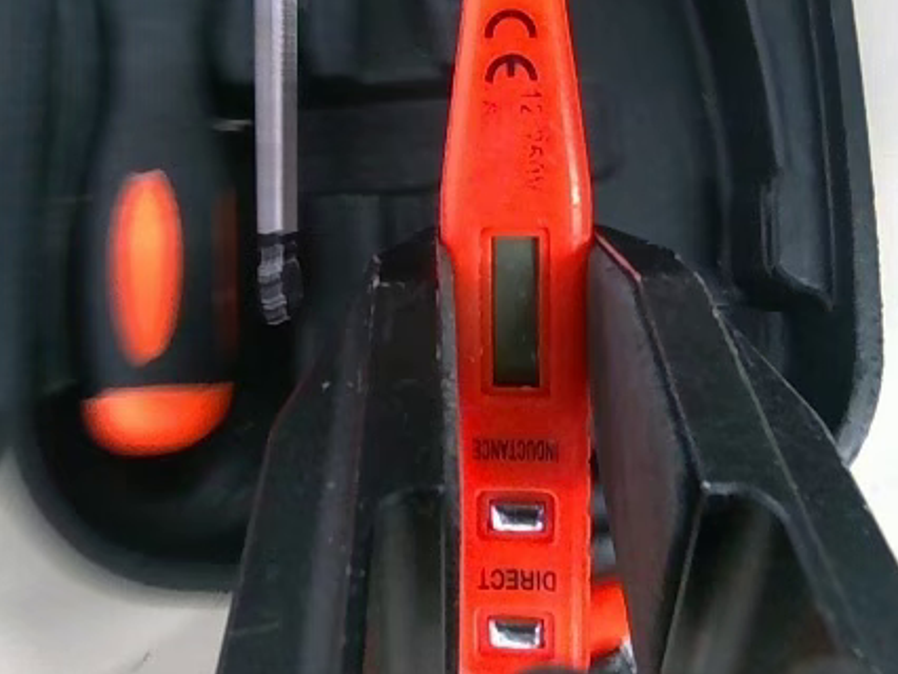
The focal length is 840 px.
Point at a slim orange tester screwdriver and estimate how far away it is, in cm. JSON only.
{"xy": [513, 125], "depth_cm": 9.3}
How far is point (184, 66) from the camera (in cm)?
13.9
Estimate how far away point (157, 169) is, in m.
0.13
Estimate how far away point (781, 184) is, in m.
0.14
